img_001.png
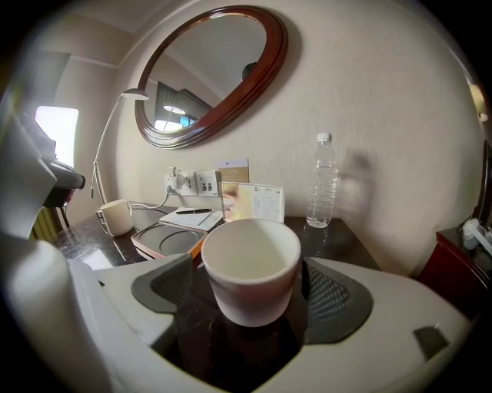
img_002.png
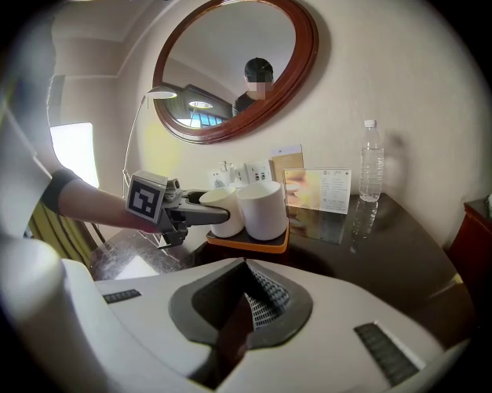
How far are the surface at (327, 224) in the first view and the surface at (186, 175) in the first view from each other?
475 millimeters
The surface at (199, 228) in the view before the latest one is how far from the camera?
284 millimeters
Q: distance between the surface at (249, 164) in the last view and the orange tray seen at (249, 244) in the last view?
288 millimeters
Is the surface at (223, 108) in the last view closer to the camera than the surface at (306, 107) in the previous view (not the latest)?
No
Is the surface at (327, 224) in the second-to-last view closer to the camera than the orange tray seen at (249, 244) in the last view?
No
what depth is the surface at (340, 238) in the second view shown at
185 millimeters
